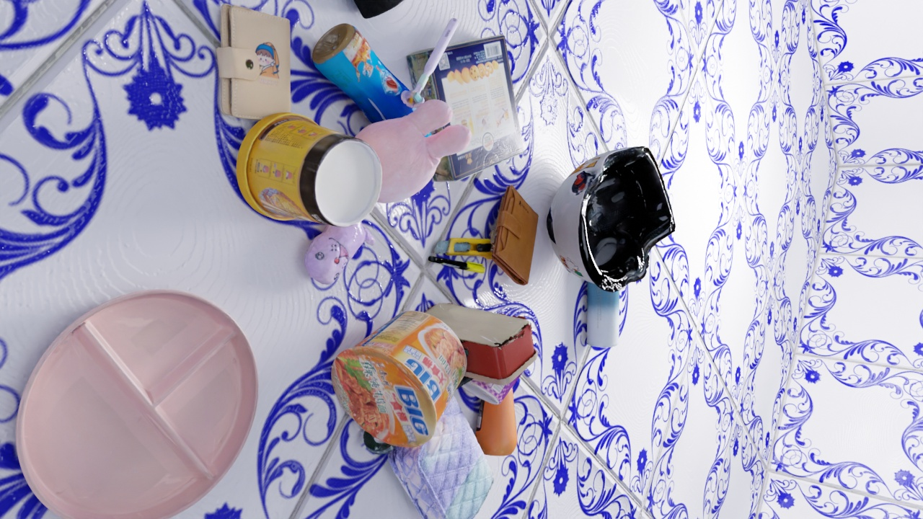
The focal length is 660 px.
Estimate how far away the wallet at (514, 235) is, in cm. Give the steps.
Edge pixels: (509, 185), (525, 285)
Real size across the line of sight ~ 16.2 cm
Apparent size = sqrt((525 - 509)**2 + (285 - 185)**2) = 101 px
Depth = focal length * real size / apparent size = 660 * 16.2 / 101 = 105.9 cm
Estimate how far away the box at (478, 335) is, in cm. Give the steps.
Edge pixels: (426, 311), (532, 333)
Real size across the line of sight ~ 14.7 cm
Apparent size = sqrt((532 - 426)**2 + (333 - 311)**2) = 108 px
Depth = focal length * real size / apparent size = 660 * 14.7 / 108 = 89.8 cm
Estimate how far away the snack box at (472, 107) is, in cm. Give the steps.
Edge pixels: (452, 44), (477, 173)
Real size across the line of sight ~ 19.1 cm
Apparent size = sqrt((477 - 452)**2 + (173 - 44)**2) = 131 px
Depth = focal length * real size / apparent size = 660 * 19.1 / 131 = 96.2 cm
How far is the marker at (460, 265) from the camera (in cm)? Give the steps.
Edge pixels: (428, 259), (485, 269)
Real size across the line of sight ~ 8.7 cm
Apparent size = sqrt((485 - 428)**2 + (269 - 259)**2) = 58 px
Depth = focal length * real size / apparent size = 660 * 8.7 / 58 = 99.0 cm
